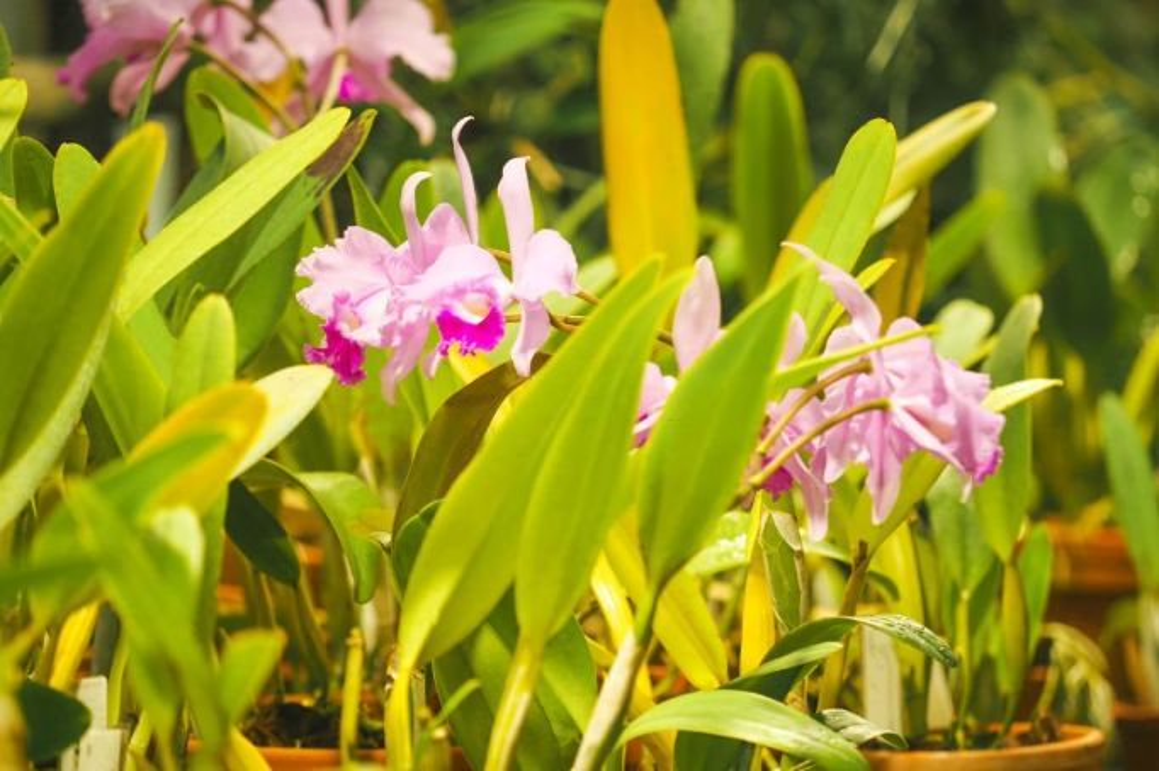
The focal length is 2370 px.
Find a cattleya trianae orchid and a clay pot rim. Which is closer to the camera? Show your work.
Cattleya trianae orchid: at (437, 284), depth ≈ 109.2 cm
Clay pot rim: at (1008, 753), depth ≈ 130.9 cm
Comparison: 109.2 < 130.9
Closer: cattleya trianae orchid
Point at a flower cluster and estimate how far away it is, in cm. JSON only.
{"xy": [847, 401], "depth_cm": 111.6}
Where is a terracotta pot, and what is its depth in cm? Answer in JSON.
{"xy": [1088, 574], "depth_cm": 198.4}
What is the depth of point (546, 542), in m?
1.016
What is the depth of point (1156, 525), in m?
1.673
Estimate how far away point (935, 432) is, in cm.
107.9
